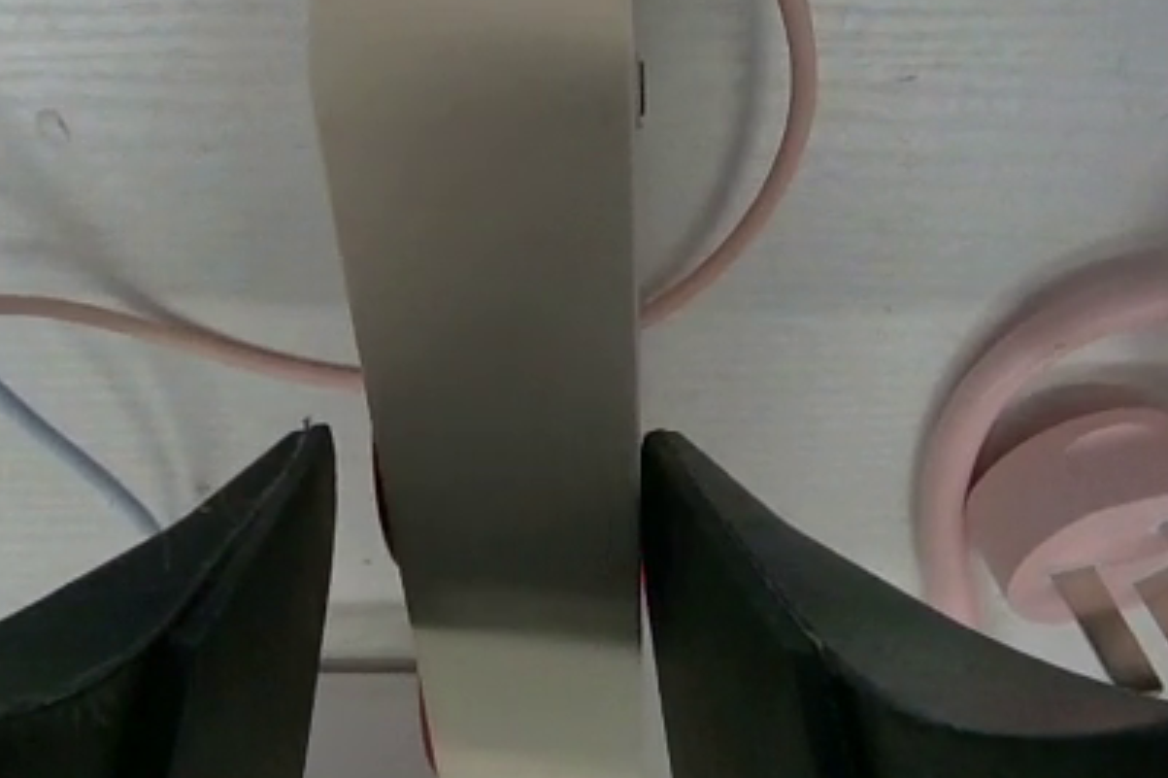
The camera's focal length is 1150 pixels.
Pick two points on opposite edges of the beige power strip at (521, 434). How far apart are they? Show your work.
Real span ≈ 2.9 cm
Endpoints: (374, 436), (639, 433)
Span in pixels = √((639 - 374)² + (436 - 433)²) = 265 px
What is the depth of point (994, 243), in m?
0.165
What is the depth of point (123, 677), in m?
0.071
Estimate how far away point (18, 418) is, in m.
0.183
